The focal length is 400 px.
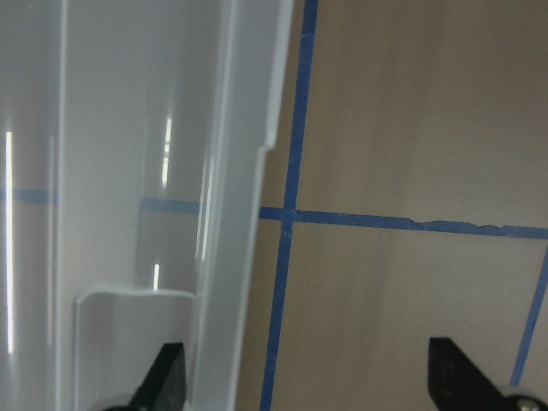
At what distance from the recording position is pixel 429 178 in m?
0.33

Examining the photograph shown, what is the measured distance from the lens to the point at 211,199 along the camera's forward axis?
1.023 feet

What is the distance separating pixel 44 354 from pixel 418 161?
0.35 metres

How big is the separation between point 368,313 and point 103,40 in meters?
0.30

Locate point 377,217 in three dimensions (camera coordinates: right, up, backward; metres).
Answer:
(0.084, -0.010, -0.329)

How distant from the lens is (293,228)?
0.32 meters

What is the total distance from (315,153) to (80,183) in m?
0.18

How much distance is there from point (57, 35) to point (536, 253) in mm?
421

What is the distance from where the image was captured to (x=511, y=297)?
0.36 metres

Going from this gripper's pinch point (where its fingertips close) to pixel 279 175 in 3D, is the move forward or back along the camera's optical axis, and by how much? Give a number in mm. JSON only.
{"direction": "forward", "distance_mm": 153}

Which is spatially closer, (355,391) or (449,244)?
(449,244)

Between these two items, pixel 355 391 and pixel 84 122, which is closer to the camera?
pixel 84 122

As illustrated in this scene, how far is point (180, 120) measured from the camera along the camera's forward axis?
295 millimetres

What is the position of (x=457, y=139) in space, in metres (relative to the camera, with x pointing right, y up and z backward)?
(0.146, 0.053, -0.320)

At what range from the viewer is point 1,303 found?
314mm

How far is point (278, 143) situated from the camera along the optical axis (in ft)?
1.01

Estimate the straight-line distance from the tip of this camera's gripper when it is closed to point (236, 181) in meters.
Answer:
0.17

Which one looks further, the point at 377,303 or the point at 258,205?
the point at 377,303

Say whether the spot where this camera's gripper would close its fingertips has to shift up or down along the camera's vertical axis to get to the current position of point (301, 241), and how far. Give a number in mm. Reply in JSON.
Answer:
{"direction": "up", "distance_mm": 28}

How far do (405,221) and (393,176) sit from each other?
0.04m

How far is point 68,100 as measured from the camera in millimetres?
284

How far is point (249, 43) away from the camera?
0.29 metres

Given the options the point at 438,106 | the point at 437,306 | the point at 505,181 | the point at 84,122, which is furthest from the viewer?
the point at 437,306

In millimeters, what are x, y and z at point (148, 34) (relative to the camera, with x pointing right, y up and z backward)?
(-89, 120, -280)

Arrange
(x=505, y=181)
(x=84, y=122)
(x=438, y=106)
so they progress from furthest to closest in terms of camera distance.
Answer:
(x=505, y=181) > (x=438, y=106) > (x=84, y=122)

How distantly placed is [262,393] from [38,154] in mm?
271

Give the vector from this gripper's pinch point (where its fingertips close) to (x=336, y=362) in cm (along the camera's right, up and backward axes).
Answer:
(4.2, -8.4, -19.8)
